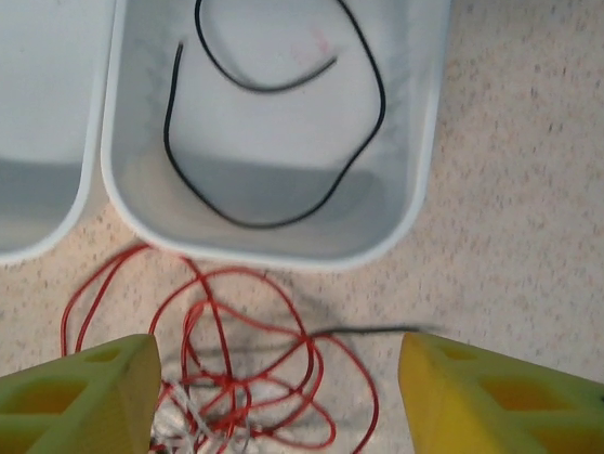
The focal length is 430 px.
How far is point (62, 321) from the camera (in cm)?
27.5
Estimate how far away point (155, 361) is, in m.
0.091
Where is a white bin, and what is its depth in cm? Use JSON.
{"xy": [263, 155], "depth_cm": 27.1}
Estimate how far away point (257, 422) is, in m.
0.279
